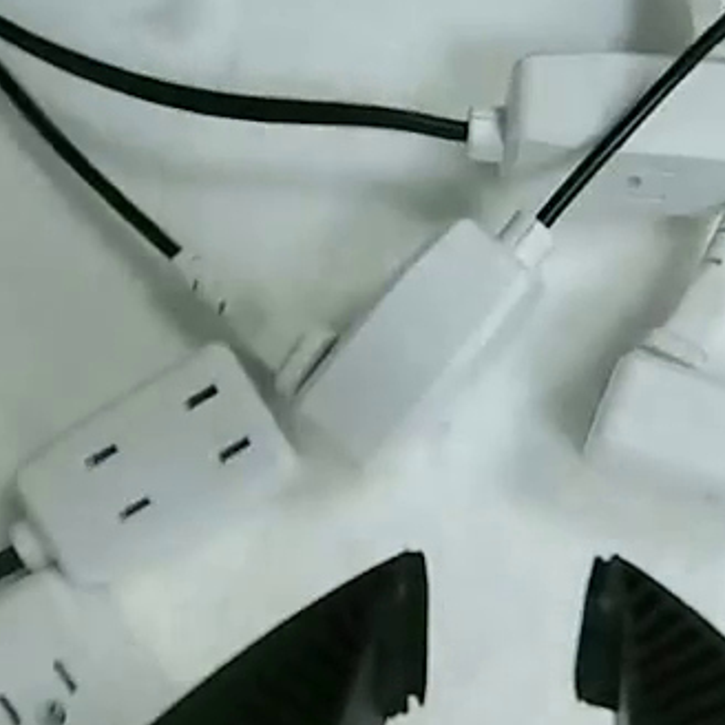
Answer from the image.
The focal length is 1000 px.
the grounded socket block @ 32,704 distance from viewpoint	0.187 meters
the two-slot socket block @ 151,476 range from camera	0.205 meters
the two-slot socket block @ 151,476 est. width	0.032 meters
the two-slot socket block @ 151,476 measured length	0.052 meters
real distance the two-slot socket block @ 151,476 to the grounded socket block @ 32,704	0.048 meters
